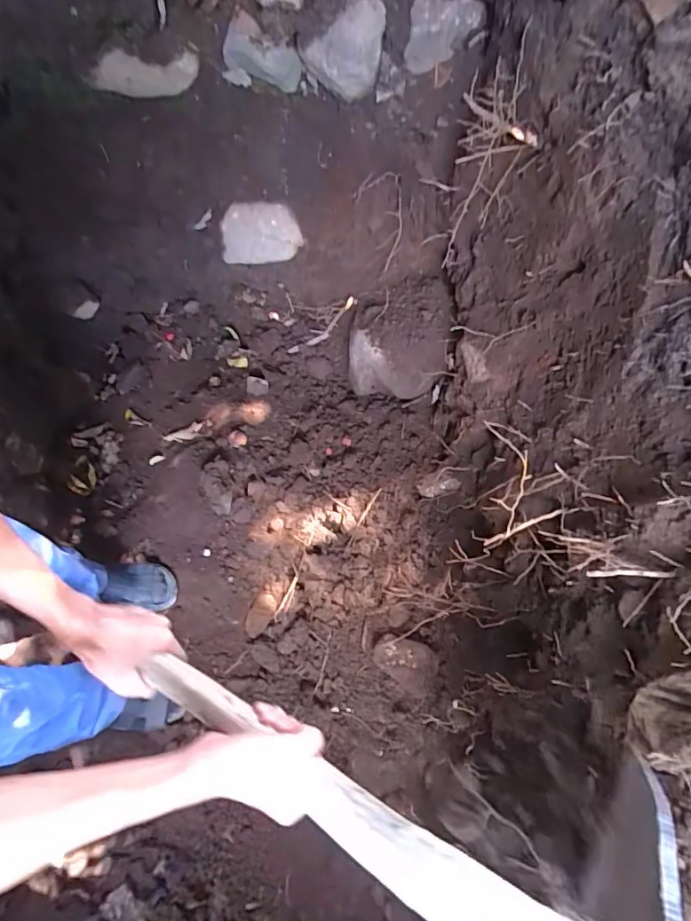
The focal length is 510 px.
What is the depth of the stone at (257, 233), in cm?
129.6
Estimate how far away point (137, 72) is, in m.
0.886
